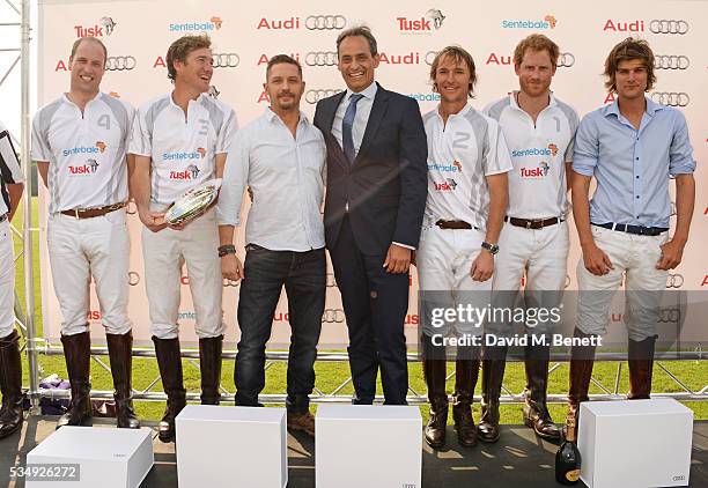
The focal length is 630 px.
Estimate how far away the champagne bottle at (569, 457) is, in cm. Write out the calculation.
Opposite edges: (567, 423), (567, 485)
Actual size ≈ 26.3 cm
Size in pixels = 485 - 423 = 62 px
Depth = focal length × actual size / size in pixels = 630 × 26.3 / 62 = 267.2 cm
